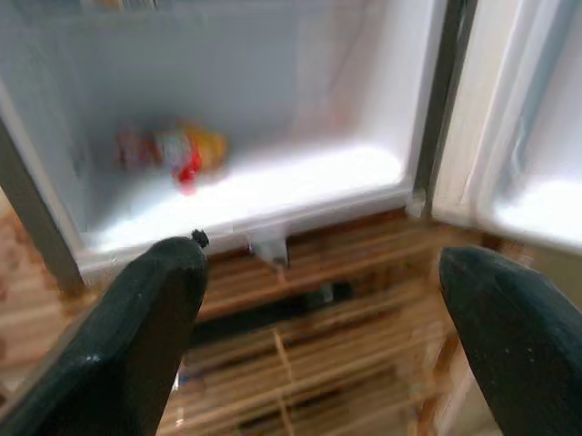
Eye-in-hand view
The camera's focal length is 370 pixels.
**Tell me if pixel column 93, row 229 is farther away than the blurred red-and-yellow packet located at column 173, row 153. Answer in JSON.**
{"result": false}

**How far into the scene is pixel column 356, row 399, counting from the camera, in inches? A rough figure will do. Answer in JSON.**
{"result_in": 32}

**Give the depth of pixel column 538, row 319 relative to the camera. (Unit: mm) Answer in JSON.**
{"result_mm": 65}

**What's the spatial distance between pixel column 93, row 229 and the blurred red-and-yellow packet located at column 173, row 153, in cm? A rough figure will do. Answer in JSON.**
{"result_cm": 14}

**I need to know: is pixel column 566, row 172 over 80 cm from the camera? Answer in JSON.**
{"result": false}

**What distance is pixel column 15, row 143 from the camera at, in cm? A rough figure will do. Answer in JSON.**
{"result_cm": 28}

